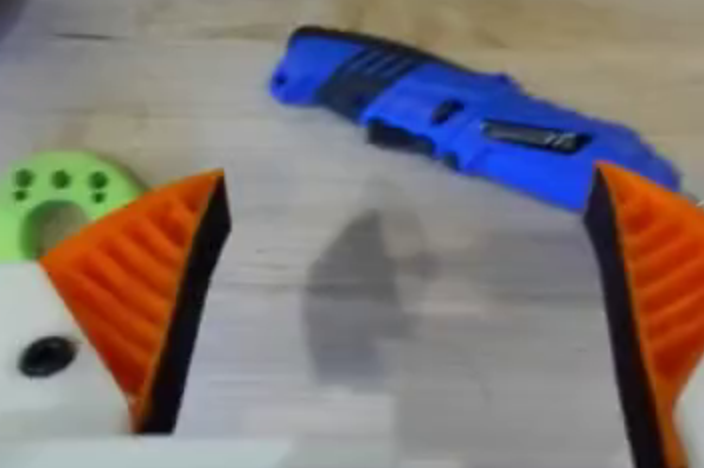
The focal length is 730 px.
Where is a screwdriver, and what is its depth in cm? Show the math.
Position in the image: (469, 129)
Endpoints: (462, 172), (496, 74)
Apparent span = sqrt((496 - 462)^2 + (172 - 74)^2) = 104 px
Physical span ≈ 5.3 cm
Distance from the camera = focal length * physical span / apparent span = 730 * 5.3 / 104 = 37.2 cm
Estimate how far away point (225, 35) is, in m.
0.403
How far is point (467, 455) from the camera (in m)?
0.358
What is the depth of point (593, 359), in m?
0.365
